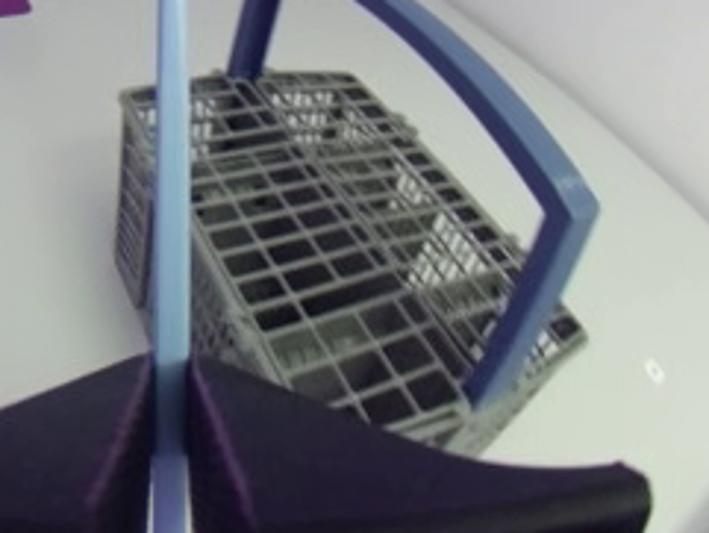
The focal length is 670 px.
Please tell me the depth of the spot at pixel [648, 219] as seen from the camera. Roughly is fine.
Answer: 63 cm
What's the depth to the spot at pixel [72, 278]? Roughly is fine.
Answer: 37 cm
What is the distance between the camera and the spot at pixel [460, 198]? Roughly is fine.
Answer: 34 cm
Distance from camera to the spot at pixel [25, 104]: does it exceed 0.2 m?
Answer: yes
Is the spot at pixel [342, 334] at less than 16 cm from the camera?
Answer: no
